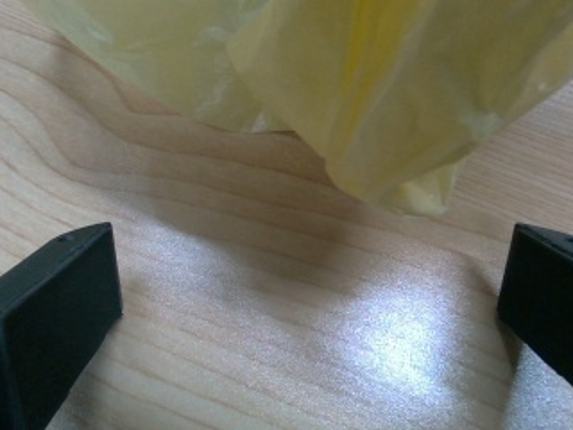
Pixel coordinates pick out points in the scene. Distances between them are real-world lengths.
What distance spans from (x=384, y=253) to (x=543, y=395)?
49 millimetres

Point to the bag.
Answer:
[360,99]

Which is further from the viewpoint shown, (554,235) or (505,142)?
(505,142)

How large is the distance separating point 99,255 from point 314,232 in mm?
56

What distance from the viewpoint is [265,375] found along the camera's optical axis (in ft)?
0.306

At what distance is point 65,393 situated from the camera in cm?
6.8

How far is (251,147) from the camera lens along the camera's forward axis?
12.1cm

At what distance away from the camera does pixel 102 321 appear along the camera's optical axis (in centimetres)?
8.0

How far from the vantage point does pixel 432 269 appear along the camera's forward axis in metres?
0.106

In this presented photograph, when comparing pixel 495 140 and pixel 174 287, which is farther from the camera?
pixel 495 140

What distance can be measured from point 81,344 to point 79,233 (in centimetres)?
2.2

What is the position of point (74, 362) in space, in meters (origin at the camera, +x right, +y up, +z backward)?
(-0.039, -0.027, -0.070)

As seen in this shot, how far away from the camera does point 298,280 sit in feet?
0.339

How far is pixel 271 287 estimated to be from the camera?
102 millimetres

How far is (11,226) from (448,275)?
0.400ft

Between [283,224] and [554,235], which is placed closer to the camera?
[554,235]

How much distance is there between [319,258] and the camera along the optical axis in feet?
0.348

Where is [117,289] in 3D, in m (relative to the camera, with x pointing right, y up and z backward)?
(-0.042, -0.018, -0.094)
